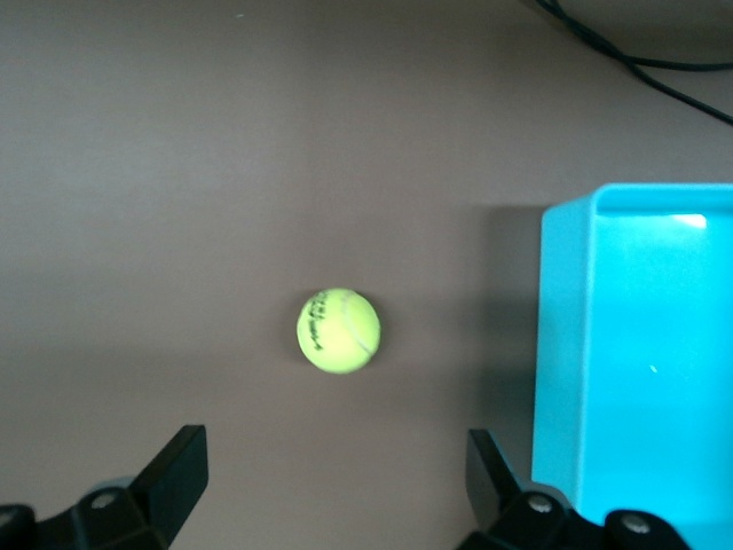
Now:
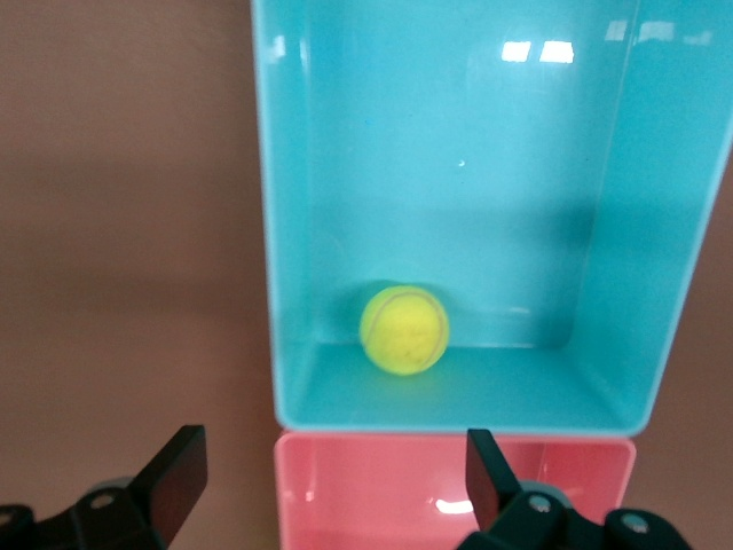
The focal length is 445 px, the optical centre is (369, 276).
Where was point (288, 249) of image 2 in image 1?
[556, 435]
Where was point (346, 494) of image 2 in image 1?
out of view
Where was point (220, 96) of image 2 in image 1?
[476, 316]
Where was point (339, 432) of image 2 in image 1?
out of view
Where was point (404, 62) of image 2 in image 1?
[606, 287]
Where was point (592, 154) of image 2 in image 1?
out of view
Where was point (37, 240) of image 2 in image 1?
[316, 430]
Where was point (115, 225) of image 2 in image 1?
[382, 415]
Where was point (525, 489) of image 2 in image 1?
on the gripper
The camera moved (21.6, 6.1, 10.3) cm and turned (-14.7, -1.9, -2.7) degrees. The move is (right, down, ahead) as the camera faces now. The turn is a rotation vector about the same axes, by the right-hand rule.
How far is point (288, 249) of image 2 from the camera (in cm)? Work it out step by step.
Same point in image 1: (556, 435)
Lens distortion: small
Without the rotation = (556, 435) rotated by (14.7, 1.9, 2.7) degrees = (557, 324)
Disparity in x = 557 - 288 = 269 px
Pixels from centre = 557 - 369 = 188 px
Depth = (focal length · move right - pixels from centre · move ahead) / disparity = (445 · 21.6 - 188 · 10.3) / 269 = (9612 - 1936.4) / 269 = 7675.6 / 269 = 28.5 cm
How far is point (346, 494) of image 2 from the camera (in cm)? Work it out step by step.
Same point in image 1: out of view, so can't triangulate
Depth ≈ 42.4 cm
